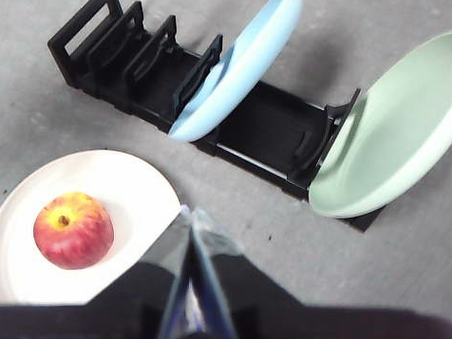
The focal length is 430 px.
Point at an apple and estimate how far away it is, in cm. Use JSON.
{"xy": [73, 235], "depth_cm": 38.8}
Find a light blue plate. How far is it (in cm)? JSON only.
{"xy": [258, 45], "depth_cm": 34.3}
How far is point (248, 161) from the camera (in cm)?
47.1
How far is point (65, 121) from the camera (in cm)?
53.8
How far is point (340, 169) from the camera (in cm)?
45.2
